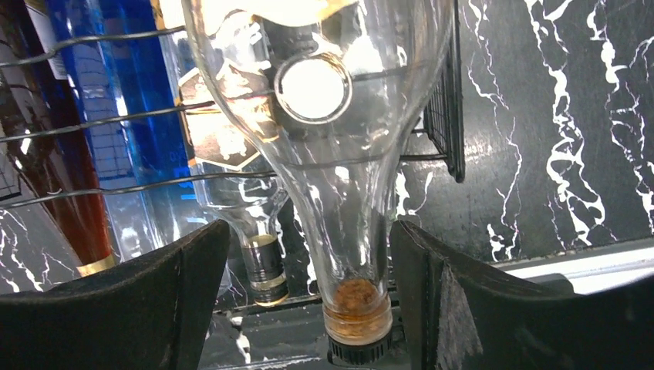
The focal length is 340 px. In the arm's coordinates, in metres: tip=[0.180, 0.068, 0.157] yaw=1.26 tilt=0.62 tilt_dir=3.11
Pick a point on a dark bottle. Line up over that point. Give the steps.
Dark bottle: at (51, 161)
Going straight down, the gripper lands at: (349, 161)
Offset right in the picture ≈ -0.237 m
Offset up in the picture ≈ 0.005 m
Picture right, in the arm's axes = (cos(yaw), sin(yaw)) = (cos(1.26), sin(1.26)) = (0.306, 0.952)
Picture up, in the arm's axes = (-sin(yaw), cos(yaw)) = (-0.952, 0.306)
Move = offset right * picture right + offset up * picture up = -0.237 * (0.306, 0.952) + 0.005 * (-0.952, 0.306) = (-0.077, -0.224) m
Target = tip + move = (0.180, 0.068) + (-0.077, -0.224) = (0.103, -0.156) m
Distance to move = sqrt((-0.077)^2 + (-0.224)^2) = 0.237 m
Lined up already (within 0.02 m)? 0.237 >= 0.02, so no
